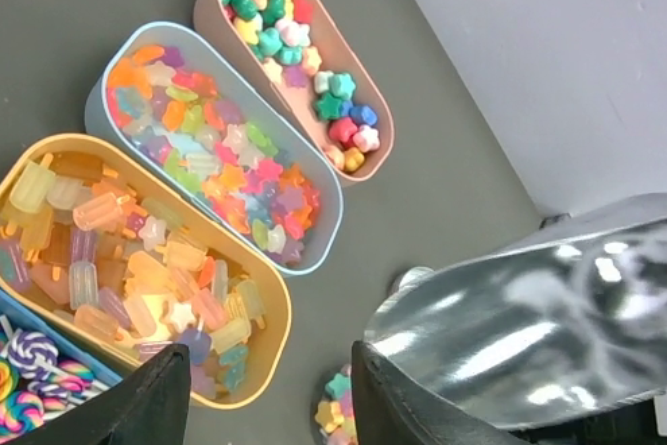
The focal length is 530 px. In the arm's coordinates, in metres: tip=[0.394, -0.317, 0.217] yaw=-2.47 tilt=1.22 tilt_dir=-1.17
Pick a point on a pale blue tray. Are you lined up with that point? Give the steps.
Pale blue tray: at (104, 78)
Spot straight below the gripper: (76, 392)
Gap right in the image ≈ -0.014 m (measured in the arm's xy plane; from this camera angle, the point appears right of the landing spot)
Gap up in the image ≈ 0.173 m
Image right, in the arm's axes = (cos(yaw), sin(yaw)) = (cos(-2.47), sin(-2.47)) = (-0.783, -0.622)
Image up, in the arm's axes = (-sin(yaw), cos(yaw)) = (0.622, -0.783)
Move = gap right × image right + gap up × image up = -0.014 × (-0.783, -0.622) + 0.173 × (0.622, -0.783) = (0.119, -0.127) m
Goal = tip + move = (0.394, -0.317) + (0.119, -0.127) = (0.513, -0.444) m
Length of the move = √(0.119² + (-0.127)²) = 0.174 m
Lined up (within 0.02 m)? 0.174 ≥ 0.02, so no
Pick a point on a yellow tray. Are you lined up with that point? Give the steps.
Yellow tray: at (2, 192)
Spot straight below the gripper: (76, 392)
Gap right in the image ≈ -0.058 m
Gap up in the image ≈ 0.094 m
Image right, in the arm's axes = (cos(yaw), sin(yaw)) = (cos(-2.47), sin(-2.47)) = (-0.783, -0.622)
Image up, in the arm's axes = (-sin(yaw), cos(yaw)) = (0.622, -0.783)
Move = gap right × image right + gap up × image up = -0.058 × (-0.783, -0.622) + 0.094 × (0.622, -0.783) = (0.104, -0.038) m
Goal = tip + move = (0.394, -0.317) + (0.104, -0.038) = (0.498, -0.355) m
Length of the move = √(0.104² + (-0.038)²) = 0.111 m
Lined up (within 0.02 m)? 0.111 ≥ 0.02, so no
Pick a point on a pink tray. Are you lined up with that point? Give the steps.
Pink tray: at (373, 105)
Spot straight below the gripper: (76, 392)
Gap right in the image ≈ 0.217 m
Gap up in the image ≈ 0.249 m
Image right, in the arm's axes = (cos(yaw), sin(yaw)) = (cos(-2.47), sin(-2.47)) = (-0.783, -0.622)
Image up, in the arm's axes = (-sin(yaw), cos(yaw)) = (0.622, -0.783)
Move = gap right × image right + gap up × image up = 0.217 × (-0.783, -0.622) + 0.249 × (0.622, -0.783) = (-0.015, -0.330) m
Goal = tip + move = (0.394, -0.317) + (-0.015, -0.330) = (0.379, -0.647) m
Length of the move = √((-0.015)² + (-0.330)²) = 0.330 m
Lined up (within 0.02 m)? 0.330 ≥ 0.02, so no
